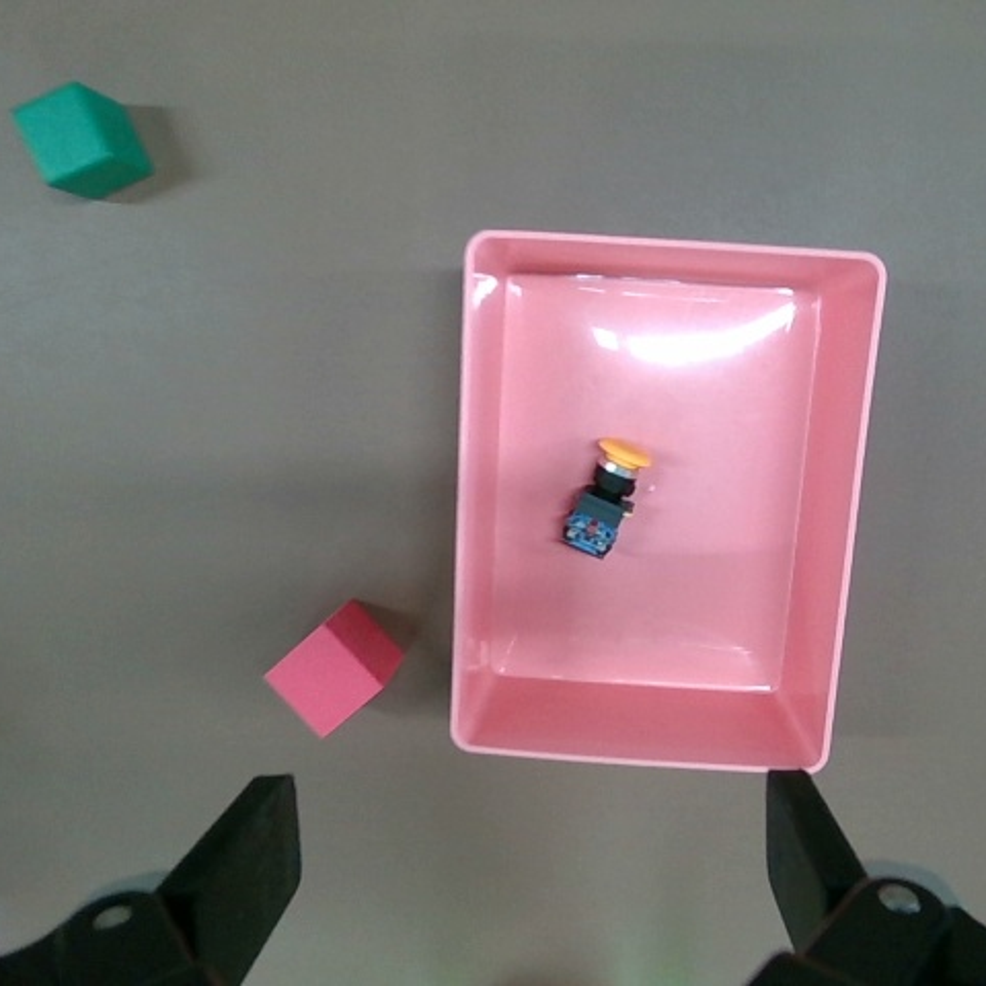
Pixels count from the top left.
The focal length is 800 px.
How far into the scene is the red cube located at (337,666), counting from the camera (mm)? Answer in JSON. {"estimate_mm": 541}
How far into the scene is the pink bin, counting from the camera (mm)? Answer in JSON. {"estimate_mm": 473}
How far into the scene is the button, counting from the camera (mm)? Answer in JSON. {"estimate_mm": 548}
How far into the scene is the green cube located at (81,140), counting from the camera (mm)? Answer in JSON. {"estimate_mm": 499}
Taking depth into account, what's the distance between the red cube located at (337,666) and the green cube located at (81,140) (mm)? Answer in JSON. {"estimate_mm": 376}
